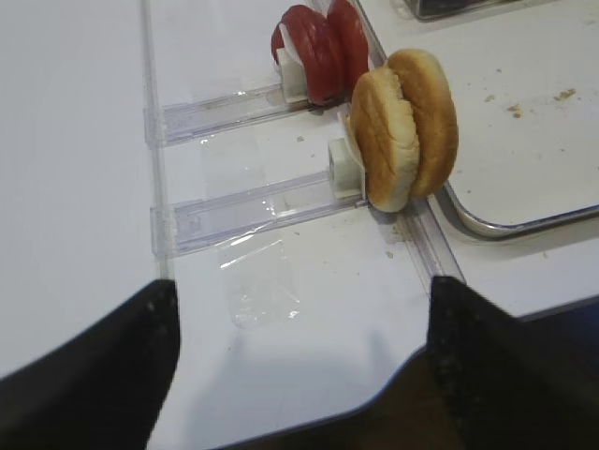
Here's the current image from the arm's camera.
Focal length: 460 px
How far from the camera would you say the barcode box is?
I can't tell, because I don't see any barcode box.
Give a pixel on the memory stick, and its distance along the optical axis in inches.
I can't answer that: there isn't a memory stick in the photo.
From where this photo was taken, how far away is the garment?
I can't spot any garment.
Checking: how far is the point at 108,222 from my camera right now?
13.2 inches from the camera.
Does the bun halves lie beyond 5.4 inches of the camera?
Yes.
